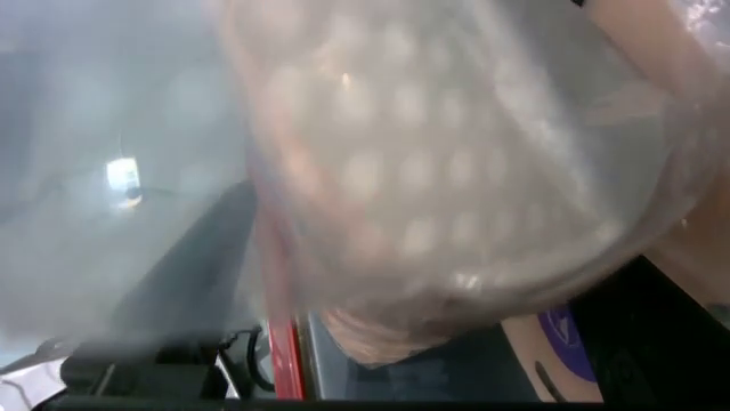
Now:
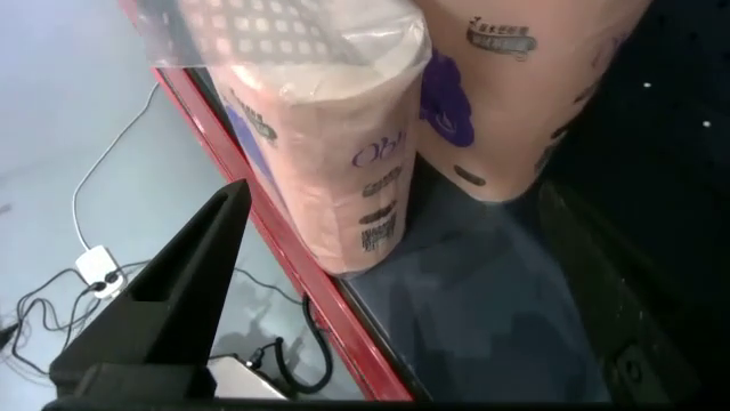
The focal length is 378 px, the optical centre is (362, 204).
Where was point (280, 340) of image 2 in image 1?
[256, 331]
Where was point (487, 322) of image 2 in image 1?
out of view
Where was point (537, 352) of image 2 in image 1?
out of view
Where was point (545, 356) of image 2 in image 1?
out of view
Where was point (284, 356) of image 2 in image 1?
[257, 344]
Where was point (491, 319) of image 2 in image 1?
out of view
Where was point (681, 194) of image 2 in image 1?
out of view
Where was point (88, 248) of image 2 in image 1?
[122, 156]
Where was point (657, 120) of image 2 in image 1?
out of view
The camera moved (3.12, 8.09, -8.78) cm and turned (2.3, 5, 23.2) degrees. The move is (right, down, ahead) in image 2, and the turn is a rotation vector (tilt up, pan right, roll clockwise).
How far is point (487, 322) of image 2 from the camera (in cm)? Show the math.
In image 1: out of view, so can't triangulate
Estimated depth: about 25.4 cm
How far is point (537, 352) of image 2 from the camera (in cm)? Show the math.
In image 1: out of view, so can't triangulate
Estimated depth: about 24.3 cm
